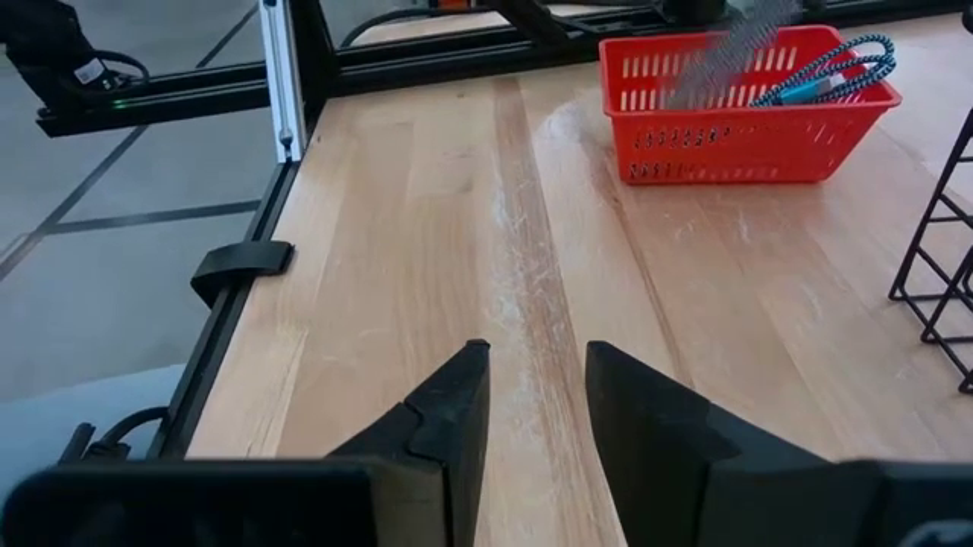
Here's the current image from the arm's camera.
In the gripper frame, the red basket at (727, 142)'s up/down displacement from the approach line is 2.9 centimetres up.
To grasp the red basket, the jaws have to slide right.
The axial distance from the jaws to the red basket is 20.2 centimetres.
